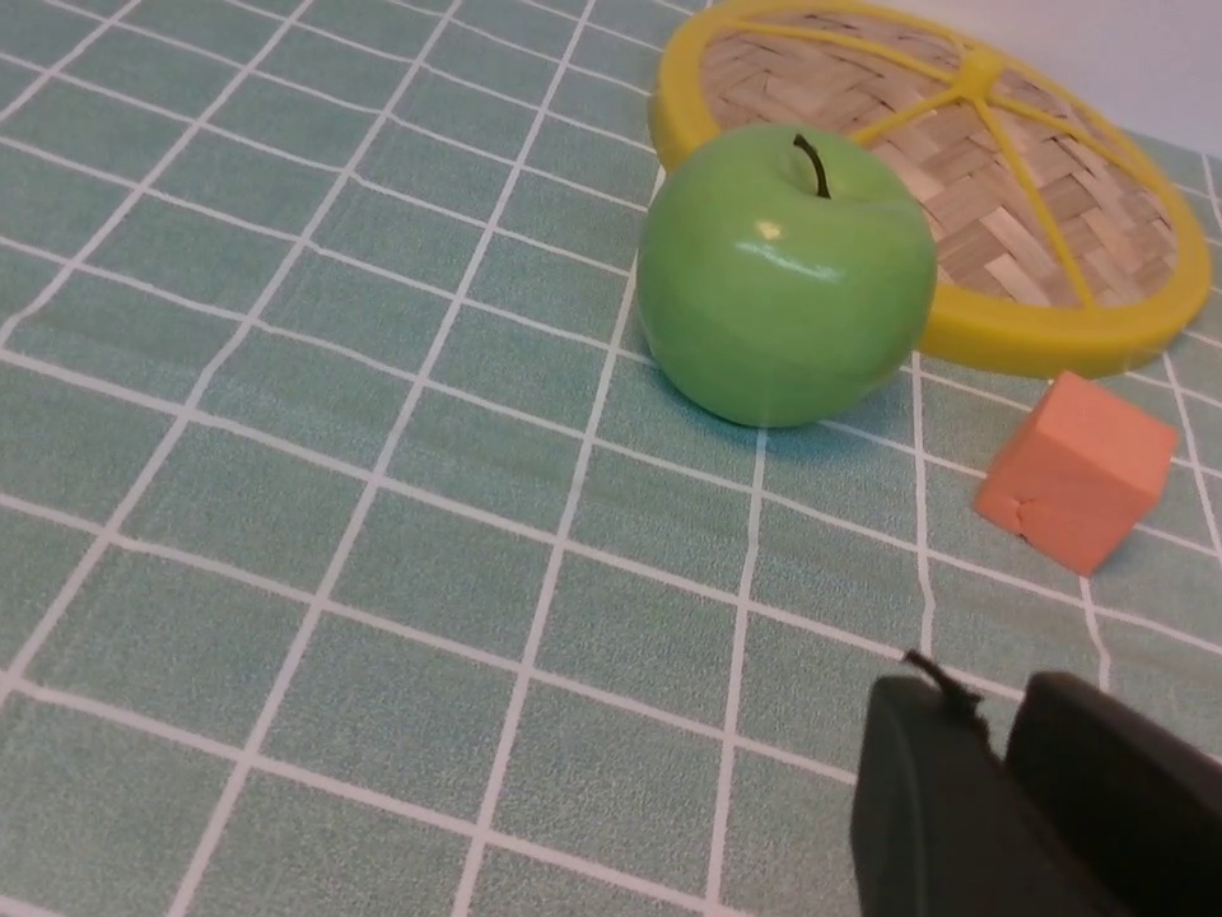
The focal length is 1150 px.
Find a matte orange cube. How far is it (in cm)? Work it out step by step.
Location: (1073, 482)
Opposite edges: (1035, 547), (1124, 402)
Size in the image = sqrt((1124 - 1035)**2 + (547 - 402)**2) = 170 px
Real size ~ 4.7 cm
Depth = focal length * real size / size in the image = 1150 * 4.7 / 170 = 31.8 cm
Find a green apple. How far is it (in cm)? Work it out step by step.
Location: (786, 263)
Opposite edges: (640, 251), (931, 304)
Size in the image = sqrt((931 - 640)**2 + (304 - 251)**2) = 296 px
Real size ~ 7.6 cm
Depth = focal length * real size / size in the image = 1150 * 7.6 / 296 = 29.5 cm
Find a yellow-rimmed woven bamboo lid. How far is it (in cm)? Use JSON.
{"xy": [1063, 220], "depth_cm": 40.5}
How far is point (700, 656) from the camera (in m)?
0.270
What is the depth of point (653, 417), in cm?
32.2
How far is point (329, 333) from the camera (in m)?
0.312
